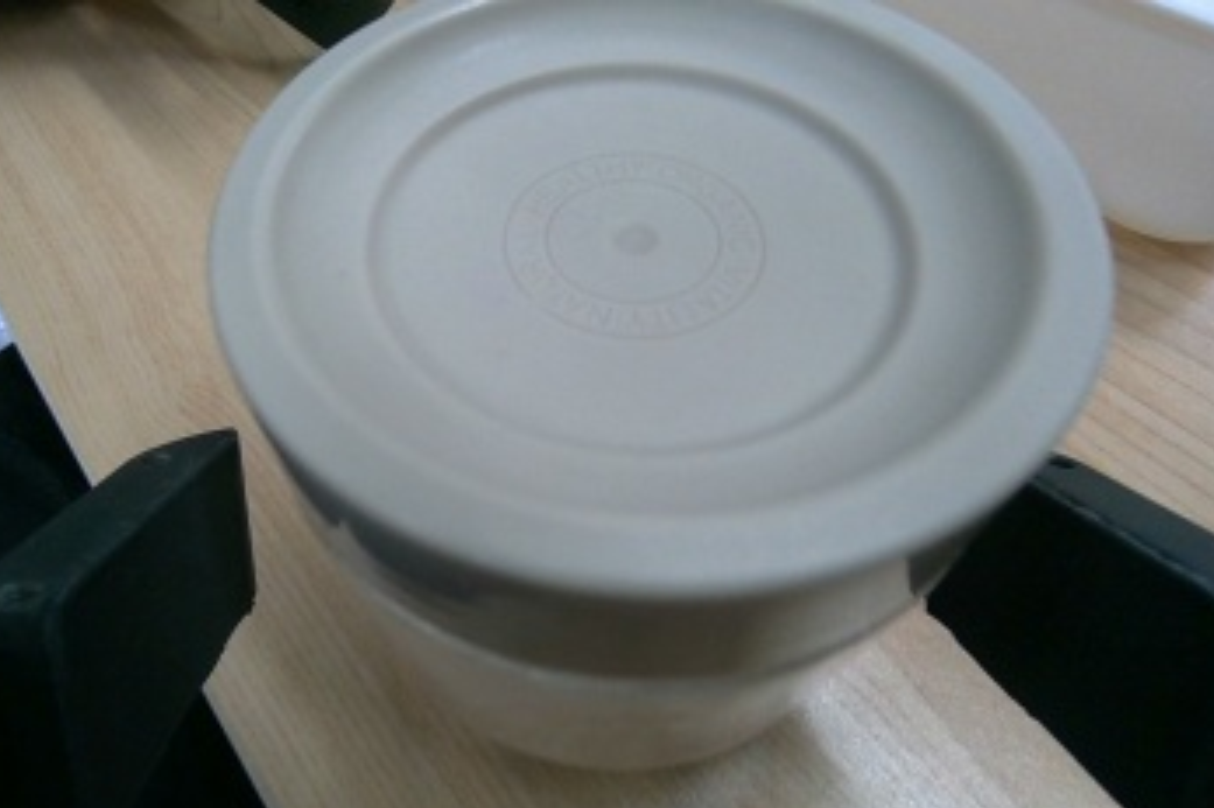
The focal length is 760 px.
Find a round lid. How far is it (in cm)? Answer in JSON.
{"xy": [662, 281], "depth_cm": 7.1}
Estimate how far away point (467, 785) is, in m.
0.122
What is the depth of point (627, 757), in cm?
10.9
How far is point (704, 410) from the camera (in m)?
0.062
